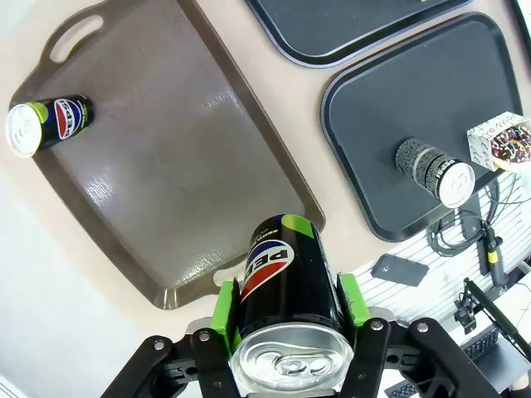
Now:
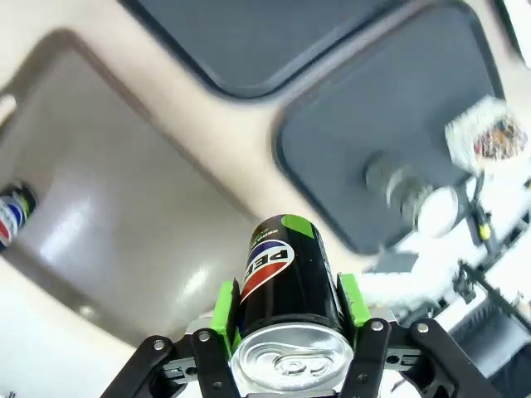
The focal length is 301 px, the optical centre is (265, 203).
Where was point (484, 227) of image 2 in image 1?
[492, 254]
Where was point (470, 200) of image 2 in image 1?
[482, 222]
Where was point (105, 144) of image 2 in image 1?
[176, 76]
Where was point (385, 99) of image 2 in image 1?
[419, 91]
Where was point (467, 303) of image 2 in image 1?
[466, 333]
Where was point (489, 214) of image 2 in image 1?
[499, 240]
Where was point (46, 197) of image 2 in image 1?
[104, 117]
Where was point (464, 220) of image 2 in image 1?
[474, 243]
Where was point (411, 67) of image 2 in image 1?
[443, 70]
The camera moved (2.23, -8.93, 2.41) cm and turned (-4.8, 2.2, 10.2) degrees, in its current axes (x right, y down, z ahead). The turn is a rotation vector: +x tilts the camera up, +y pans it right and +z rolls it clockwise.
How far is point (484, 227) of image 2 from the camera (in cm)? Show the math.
Match in image 1: (492, 254)
Lens distortion: too large to triangulate
Depth ≈ 63.1 cm
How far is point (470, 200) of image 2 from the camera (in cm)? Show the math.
Match in image 1: (482, 222)
Lens distortion: too large to triangulate
Depth ≈ 61.2 cm
